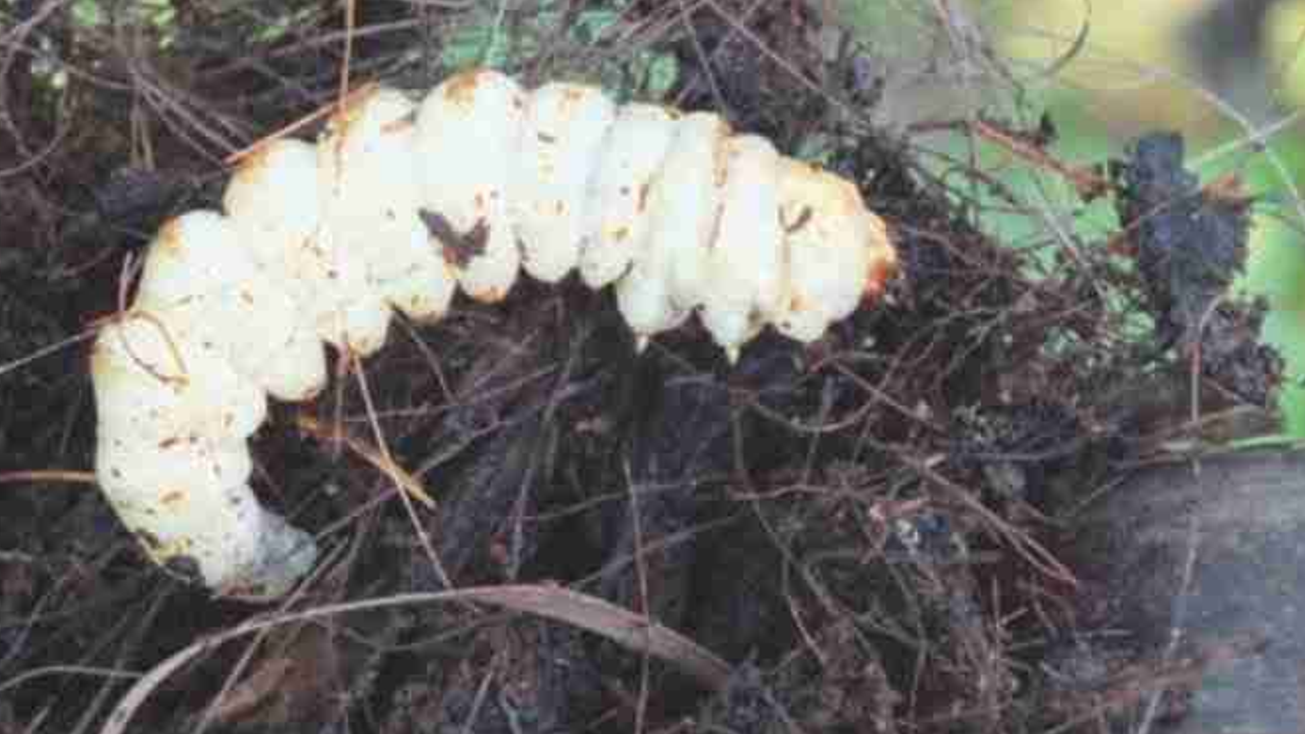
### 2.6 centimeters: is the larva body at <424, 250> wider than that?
no

